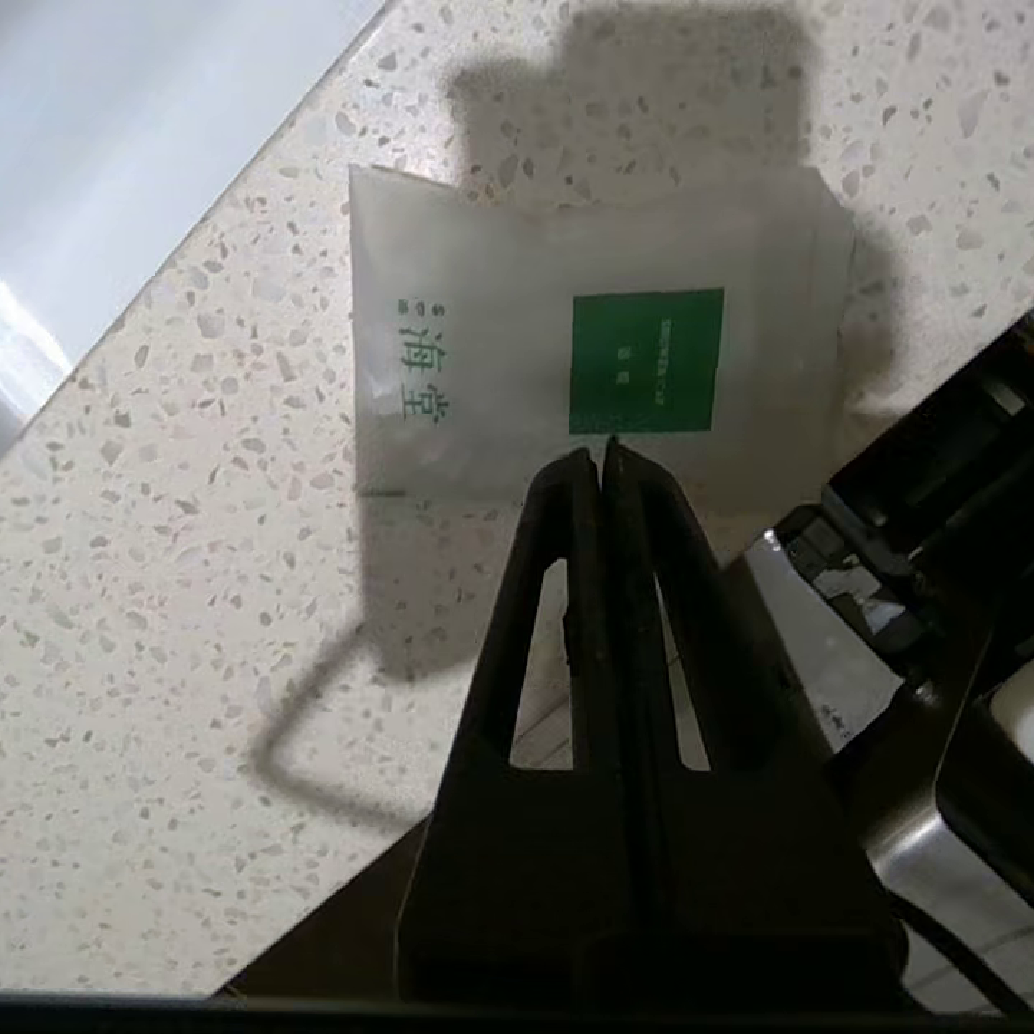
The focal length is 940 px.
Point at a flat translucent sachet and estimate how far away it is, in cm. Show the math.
Location: (595, 331)
Edge pixels: (354, 339), (836, 340)
Span in the image = sqrt((836 - 354)^2 + (340 - 339)^2) = 482 px
True span: about 9.3 cm
Distance = focal length * true span / span in the image = 940 * 9.3 / 482 = 18.1 cm
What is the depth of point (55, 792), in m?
0.235
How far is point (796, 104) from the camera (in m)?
0.175
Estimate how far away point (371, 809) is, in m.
0.231
